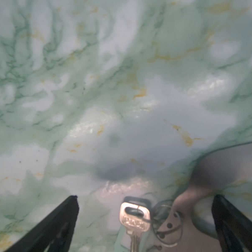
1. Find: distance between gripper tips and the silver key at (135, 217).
approximately 1.0 in
